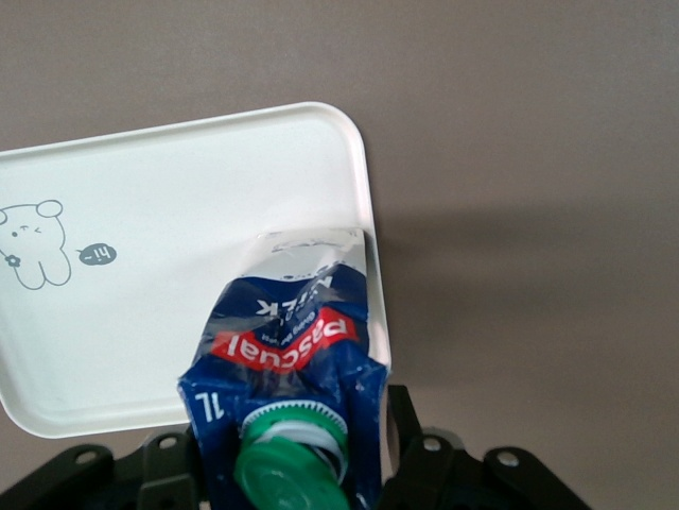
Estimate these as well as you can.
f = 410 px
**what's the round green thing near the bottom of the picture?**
a screw cap

**camera to the spot at pixel (25, 239) distance pls
Answer in centimeters. Roughly is fine. Use a full sentence.**
The camera is separated from the spot at pixel (25, 239) by 29 centimetres.

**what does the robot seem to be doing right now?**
gripping a milk carton over a tray

**Which of these is closer to the viewer: the spot at pixel (378, 158) or the milk at (292, 351)? Use a full sentence.**
Of the spot at pixel (378, 158) and the milk at (292, 351), the one in front from the camera's view is the milk at (292, 351).

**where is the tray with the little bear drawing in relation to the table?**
the tray is lying on the brownish-grey table.

**So how far away from us is the spot at pixel (149, 71) in this picture? Answer in centimeters. Roughly is fine. Use a full sentence.**
The camera is separated from the spot at pixel (149, 71) by 26 centimetres.

